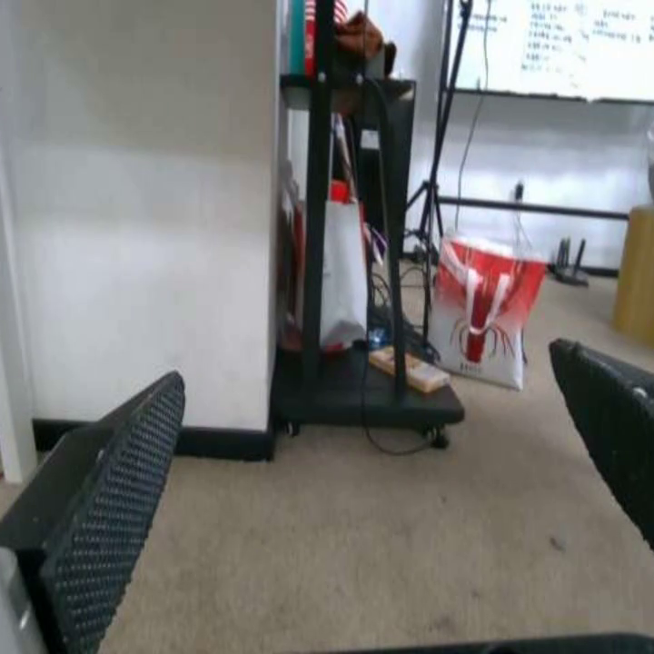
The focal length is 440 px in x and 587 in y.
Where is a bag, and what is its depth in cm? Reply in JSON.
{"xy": [489, 282], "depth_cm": 124.6}
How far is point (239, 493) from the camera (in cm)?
79.1
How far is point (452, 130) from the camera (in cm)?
276.6
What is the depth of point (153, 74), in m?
0.715
